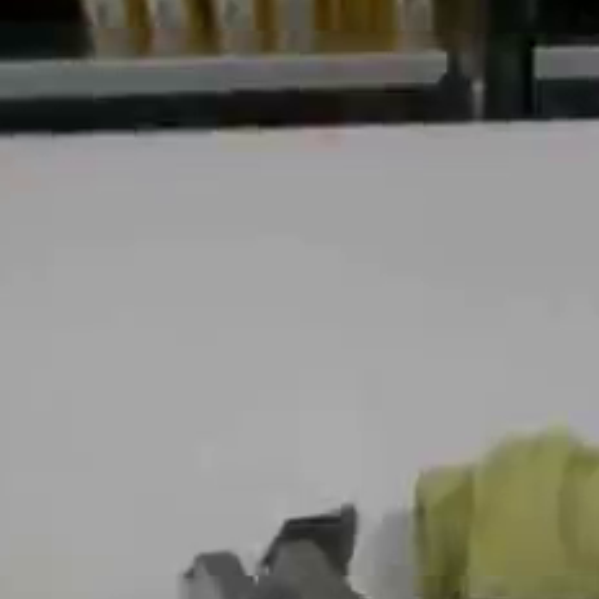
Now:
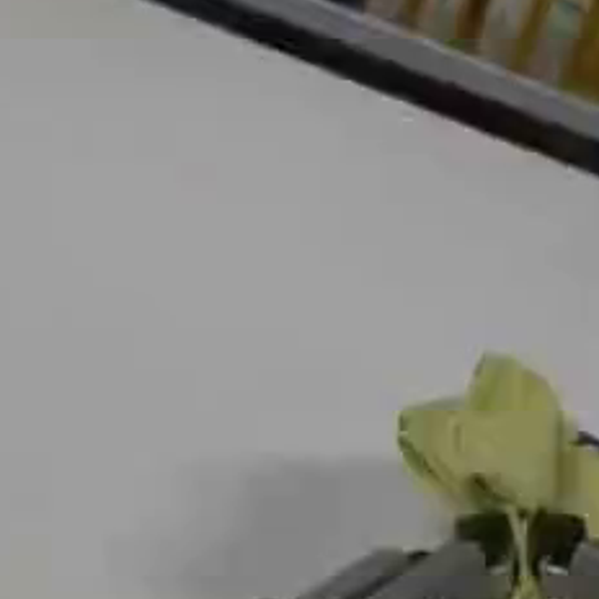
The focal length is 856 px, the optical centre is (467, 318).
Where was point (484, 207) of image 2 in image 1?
[212, 209]
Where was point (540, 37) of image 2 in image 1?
[278, 11]
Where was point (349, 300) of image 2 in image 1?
[57, 366]
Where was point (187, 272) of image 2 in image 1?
out of view
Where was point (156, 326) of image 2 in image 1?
out of view
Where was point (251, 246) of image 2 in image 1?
out of view
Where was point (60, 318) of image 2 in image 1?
out of view
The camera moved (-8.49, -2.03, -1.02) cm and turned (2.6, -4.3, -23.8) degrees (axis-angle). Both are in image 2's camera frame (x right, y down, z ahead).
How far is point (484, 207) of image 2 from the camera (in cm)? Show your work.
In image 1: (212, 209)
Lens distortion: small
With the camera's turn undone = (212, 209) rotated by (-2.6, 4.3, 23.8) degrees = (336, 170)
Disparity in x = 336 - 484 = -148 px
Pixels from centre = 336 - 467 = -131 px
Depth = (focal length * move right - pixels from centre * move ahead) / disparity = (856 * (-8.49) - (-131) * (-1.02)) / (-148) = (-7267.44 - 133.62) / (-148) = -7401.06 / (-148) = 50.0 cm
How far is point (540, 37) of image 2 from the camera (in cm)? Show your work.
In image 1: (278, 11)
Lens distortion: small
With the camera's turn undone = (278, 11) rotated by (-2.6, 4.3, 23.8) degrees = (473, 20)
Disparity in x = 473 - 540 = -67 px
Pixels from centre = 473 - 467 = 6 px
Depth = (focal length * move right - pixels from centre * move ahead) / disparity = (856 * (-8.49) - 6 * (-1.02)) / (-67) = (-7267.44 - (-6.12)) / (-67) = -7261.32 / (-67) = 108.4 cm
